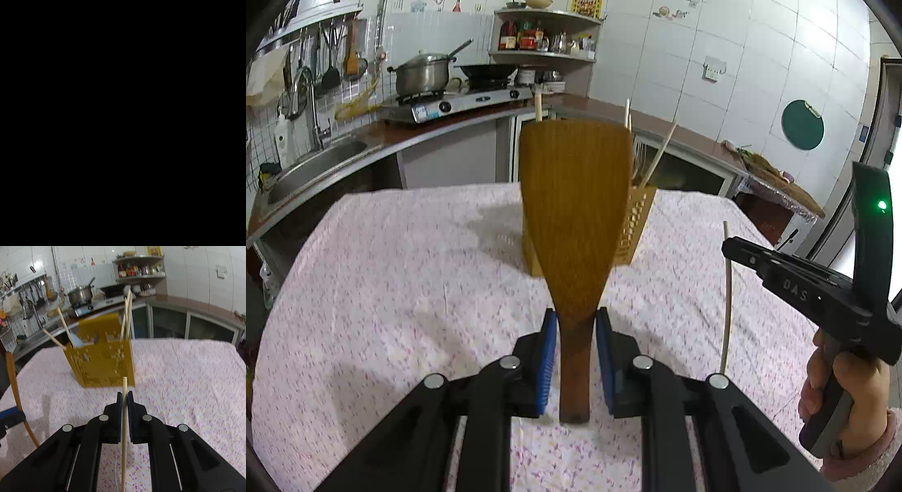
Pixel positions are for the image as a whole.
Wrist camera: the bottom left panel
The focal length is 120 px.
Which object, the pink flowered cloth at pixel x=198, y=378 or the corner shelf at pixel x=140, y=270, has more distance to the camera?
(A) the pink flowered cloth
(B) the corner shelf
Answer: (B) the corner shelf
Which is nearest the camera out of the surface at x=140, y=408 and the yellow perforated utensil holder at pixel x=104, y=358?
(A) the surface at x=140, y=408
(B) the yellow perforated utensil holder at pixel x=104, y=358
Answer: (A) the surface at x=140, y=408
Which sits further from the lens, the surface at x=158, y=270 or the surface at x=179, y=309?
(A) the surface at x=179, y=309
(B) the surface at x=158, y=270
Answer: (B) the surface at x=158, y=270
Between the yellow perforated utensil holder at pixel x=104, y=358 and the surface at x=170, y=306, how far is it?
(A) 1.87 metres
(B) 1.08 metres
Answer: (B) 1.08 metres
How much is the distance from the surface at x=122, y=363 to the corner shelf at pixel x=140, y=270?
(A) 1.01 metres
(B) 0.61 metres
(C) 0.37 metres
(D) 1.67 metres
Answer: (D) 1.67 metres
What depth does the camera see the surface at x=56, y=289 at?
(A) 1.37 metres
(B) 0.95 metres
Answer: (B) 0.95 metres
